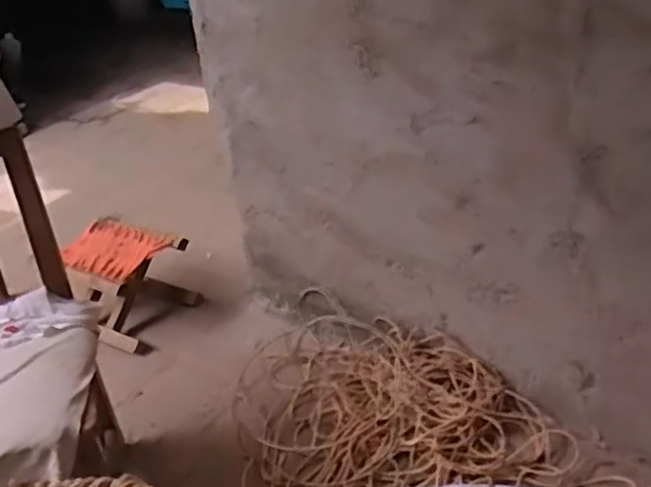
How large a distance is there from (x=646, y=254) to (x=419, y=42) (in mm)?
445

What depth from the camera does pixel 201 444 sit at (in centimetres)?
128.0

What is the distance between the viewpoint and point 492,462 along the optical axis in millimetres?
1124

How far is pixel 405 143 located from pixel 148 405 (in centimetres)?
74.9

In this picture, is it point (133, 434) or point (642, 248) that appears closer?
point (642, 248)

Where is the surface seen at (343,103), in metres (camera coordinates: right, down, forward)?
(0.030, -0.234, 1.136)

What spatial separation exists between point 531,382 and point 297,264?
55.5 cm

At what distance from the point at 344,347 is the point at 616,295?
60.4 cm

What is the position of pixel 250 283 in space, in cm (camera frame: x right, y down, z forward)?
(-17.8, 9.5, 161.4)

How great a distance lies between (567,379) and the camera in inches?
45.87

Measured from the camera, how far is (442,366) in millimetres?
1260

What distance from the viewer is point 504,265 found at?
111.4 centimetres

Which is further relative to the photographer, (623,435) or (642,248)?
(623,435)

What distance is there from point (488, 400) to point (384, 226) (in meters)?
0.371

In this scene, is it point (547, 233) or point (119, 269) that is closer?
point (547, 233)

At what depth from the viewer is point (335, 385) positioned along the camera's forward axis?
4.280 feet

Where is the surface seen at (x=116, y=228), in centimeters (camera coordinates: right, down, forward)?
(-50.7, -3.6, 164.9)

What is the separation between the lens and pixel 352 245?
1.335 meters

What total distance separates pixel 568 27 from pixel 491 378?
66.0cm

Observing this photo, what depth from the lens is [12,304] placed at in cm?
106.0

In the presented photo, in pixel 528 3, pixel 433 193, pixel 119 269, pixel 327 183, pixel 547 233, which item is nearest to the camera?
pixel 528 3

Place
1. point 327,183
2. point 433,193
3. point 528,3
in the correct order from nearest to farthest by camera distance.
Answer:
point 528,3
point 433,193
point 327,183

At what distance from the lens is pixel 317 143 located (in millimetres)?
1228
